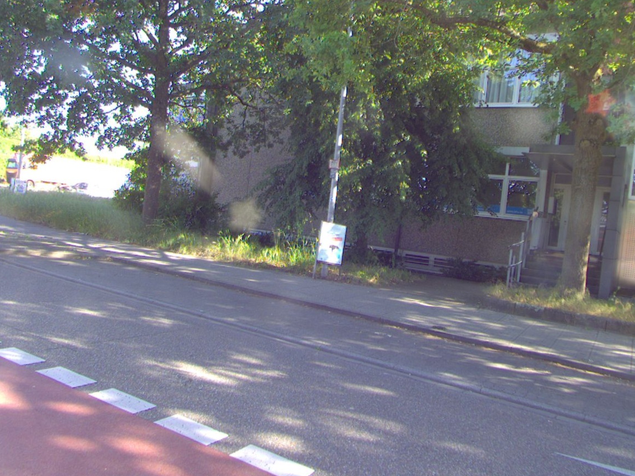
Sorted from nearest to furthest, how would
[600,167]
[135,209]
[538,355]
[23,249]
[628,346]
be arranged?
[538,355] → [628,346] → [600,167] → [23,249] → [135,209]

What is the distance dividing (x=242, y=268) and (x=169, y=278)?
7.29 ft

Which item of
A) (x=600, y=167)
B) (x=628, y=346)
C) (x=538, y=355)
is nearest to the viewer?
(x=538, y=355)

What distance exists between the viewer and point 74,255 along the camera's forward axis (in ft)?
38.3

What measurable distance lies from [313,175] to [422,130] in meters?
4.23

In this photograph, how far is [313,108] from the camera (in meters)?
13.3

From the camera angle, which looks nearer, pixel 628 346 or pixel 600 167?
pixel 628 346

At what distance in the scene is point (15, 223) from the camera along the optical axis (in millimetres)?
16783

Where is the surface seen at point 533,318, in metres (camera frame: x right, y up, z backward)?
(3.90, -1.41, -9.96)

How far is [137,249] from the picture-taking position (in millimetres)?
13966

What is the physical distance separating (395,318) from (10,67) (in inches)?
471

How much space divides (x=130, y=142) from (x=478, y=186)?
13.6 metres

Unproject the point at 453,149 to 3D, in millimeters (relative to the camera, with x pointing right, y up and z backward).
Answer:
(3658, 2290, -14612)

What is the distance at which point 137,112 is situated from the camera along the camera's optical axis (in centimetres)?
1986

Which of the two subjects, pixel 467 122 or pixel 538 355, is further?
pixel 467 122

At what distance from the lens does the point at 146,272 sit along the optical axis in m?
11.1

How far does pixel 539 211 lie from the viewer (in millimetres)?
18323

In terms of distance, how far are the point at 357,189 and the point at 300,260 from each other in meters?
2.61

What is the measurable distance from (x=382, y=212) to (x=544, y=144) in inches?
296

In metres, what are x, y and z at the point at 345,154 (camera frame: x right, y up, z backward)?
(0.68, 2.02, -13.55)

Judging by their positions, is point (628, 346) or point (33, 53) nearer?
point (628, 346)

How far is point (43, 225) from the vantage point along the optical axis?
1687 centimetres

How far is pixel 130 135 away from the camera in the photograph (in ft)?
68.4
